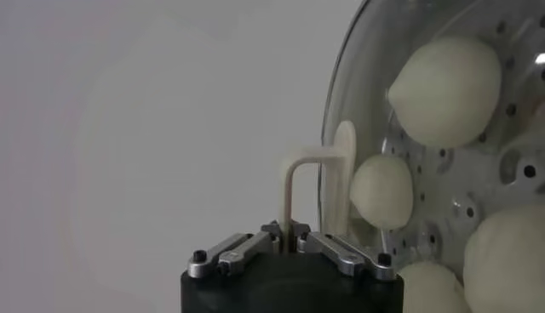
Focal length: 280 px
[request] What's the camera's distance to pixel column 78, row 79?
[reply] Around 452 millimeters.
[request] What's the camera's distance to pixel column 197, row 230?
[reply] Around 539 millimeters.
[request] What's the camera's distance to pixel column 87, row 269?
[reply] Around 537 millimeters.
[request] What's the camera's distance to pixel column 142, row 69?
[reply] Around 458 millimeters.
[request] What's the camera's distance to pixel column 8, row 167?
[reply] Around 475 millimeters.
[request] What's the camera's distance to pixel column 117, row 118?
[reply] Around 473 millimeters.
